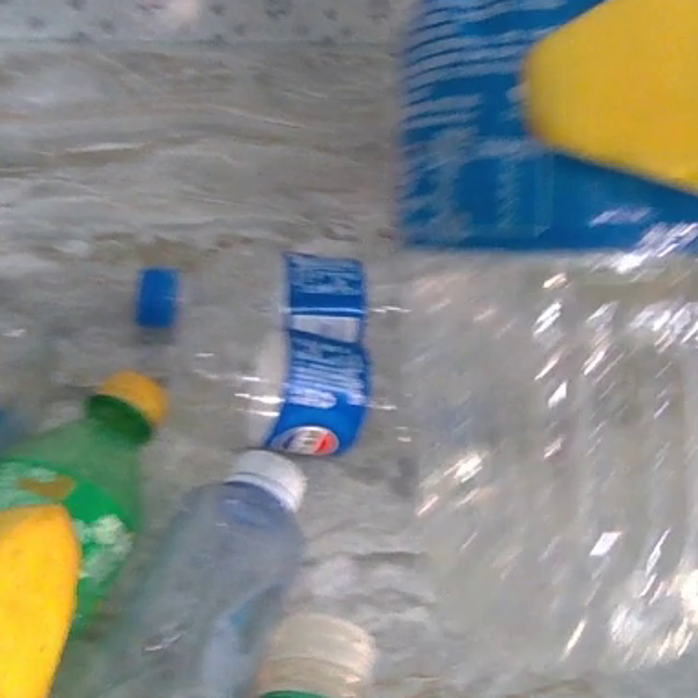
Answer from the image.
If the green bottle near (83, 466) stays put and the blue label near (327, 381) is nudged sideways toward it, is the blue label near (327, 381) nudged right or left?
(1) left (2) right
1
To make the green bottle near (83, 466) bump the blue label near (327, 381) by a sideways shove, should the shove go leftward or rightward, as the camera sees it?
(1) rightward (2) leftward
1
